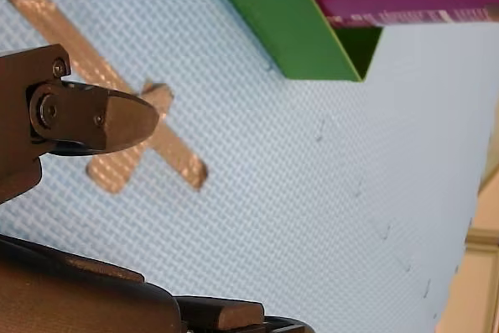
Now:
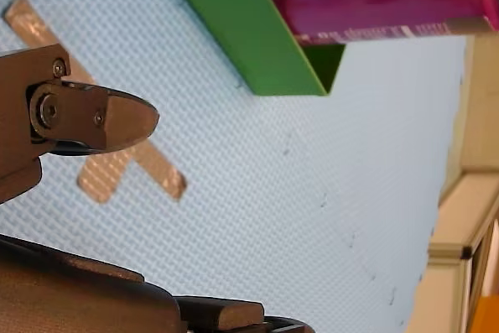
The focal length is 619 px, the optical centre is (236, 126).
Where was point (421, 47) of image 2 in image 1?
[464, 31]
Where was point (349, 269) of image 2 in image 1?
[382, 262]
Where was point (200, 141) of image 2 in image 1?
[225, 127]
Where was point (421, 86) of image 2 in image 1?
[463, 72]
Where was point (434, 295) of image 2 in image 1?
[471, 282]
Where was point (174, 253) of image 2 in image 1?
[193, 246]
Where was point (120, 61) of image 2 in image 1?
[136, 42]
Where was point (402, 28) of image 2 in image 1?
[439, 12]
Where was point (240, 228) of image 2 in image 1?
[266, 219]
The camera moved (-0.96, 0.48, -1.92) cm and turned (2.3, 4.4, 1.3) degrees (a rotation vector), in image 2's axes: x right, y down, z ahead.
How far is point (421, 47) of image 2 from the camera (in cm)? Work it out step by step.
Match in image 1: (464, 31)
Lens distortion: too large to triangulate
Estimated depth ≈ 57.1 cm
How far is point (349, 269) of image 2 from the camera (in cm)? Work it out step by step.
Match in image 1: (382, 262)
Lens distortion: too large to triangulate
Estimated depth ≈ 43.5 cm
